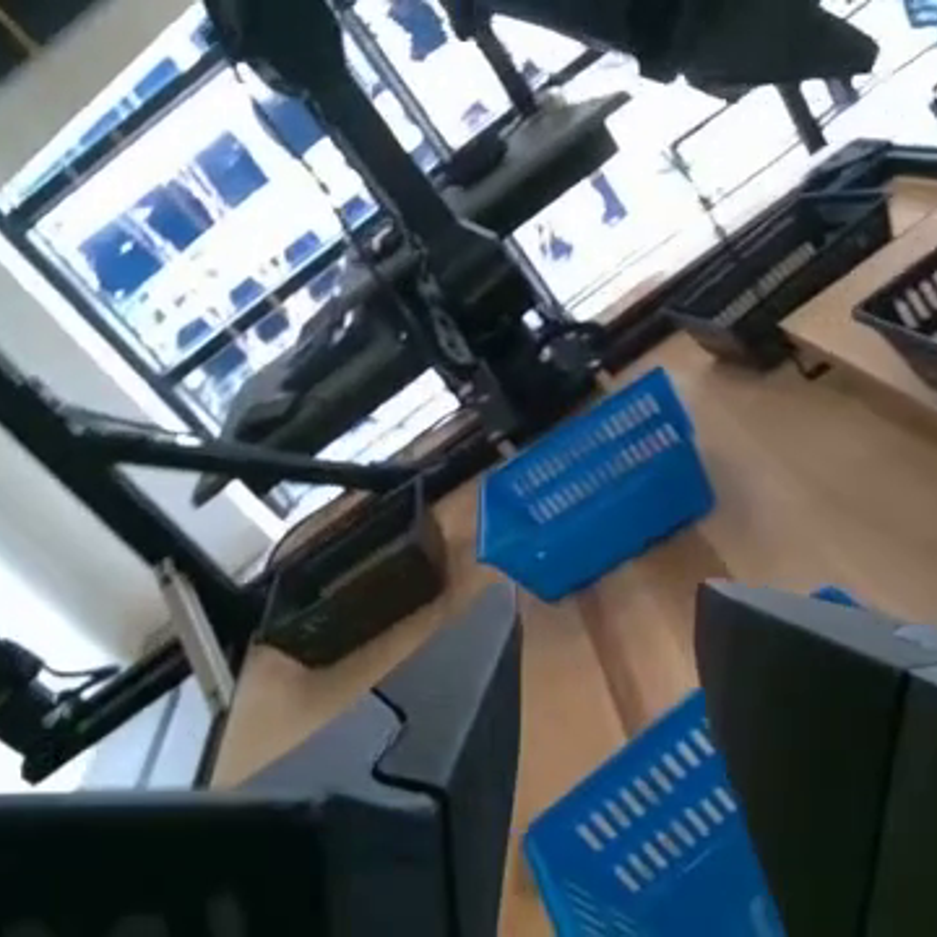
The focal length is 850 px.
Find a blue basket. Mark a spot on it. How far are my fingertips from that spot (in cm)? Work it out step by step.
Where the fingertips would meet: pixel (619, 614), depth ≈ 10.9 cm
Blue basket: pixel (631, 485), depth ≈ 49.5 cm
Forward = object depth - fingertip depth = 49.5 - 10.9 = 38.6 cm
Right of the fingertips ≈ 4.4 cm
Down from the fingertips ≈ -1.0 cm
Distance = sqrt(forward^2 + right^2 + down^2) = sqrt(38.6^2 + 4.4^2 + (-1.0)^2) = 38.9 cm
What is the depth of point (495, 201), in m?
1.088
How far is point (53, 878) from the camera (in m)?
0.034
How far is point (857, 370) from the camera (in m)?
0.454
